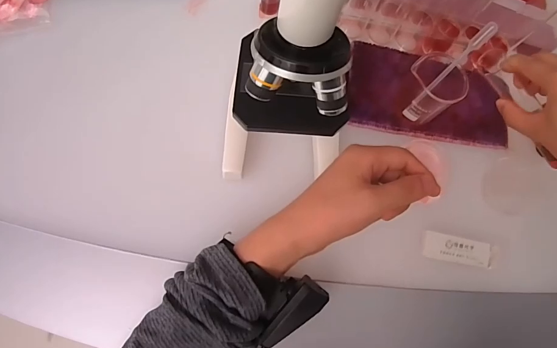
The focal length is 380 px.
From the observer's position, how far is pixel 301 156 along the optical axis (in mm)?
370

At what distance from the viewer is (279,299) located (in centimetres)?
29.0

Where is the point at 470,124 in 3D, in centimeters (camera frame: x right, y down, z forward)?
(21.9, -6.0, 39.1)

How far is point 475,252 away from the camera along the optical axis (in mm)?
345

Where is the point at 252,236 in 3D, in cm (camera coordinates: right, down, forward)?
(-2.0, 4.7, 28.1)

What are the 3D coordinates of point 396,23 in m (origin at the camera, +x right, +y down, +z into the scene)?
(0.127, -0.173, 0.386)

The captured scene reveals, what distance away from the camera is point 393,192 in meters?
0.26

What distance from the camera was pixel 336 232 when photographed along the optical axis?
0.27 meters

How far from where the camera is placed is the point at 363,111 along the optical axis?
0.38m

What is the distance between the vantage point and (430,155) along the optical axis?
380mm

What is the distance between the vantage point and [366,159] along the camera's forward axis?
0.28 meters

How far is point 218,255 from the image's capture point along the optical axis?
0.27 meters
